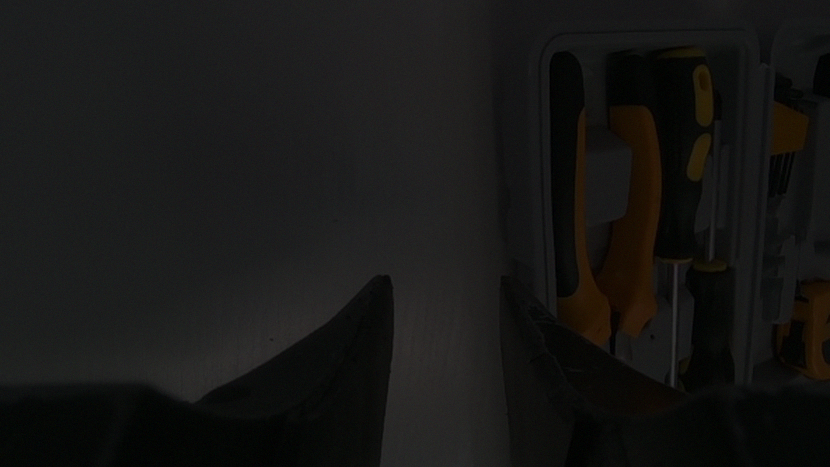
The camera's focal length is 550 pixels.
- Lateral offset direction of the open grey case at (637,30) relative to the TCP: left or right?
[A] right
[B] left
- [A] right
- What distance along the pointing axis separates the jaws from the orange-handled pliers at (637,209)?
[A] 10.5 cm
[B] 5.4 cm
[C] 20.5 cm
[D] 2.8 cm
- [B] 5.4 cm
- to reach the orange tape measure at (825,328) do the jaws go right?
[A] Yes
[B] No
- [A] Yes
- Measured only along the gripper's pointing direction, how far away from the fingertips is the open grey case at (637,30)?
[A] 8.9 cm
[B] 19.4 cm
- [A] 8.9 cm
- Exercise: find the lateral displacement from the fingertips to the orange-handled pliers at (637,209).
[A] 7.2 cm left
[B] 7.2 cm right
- [B] 7.2 cm right
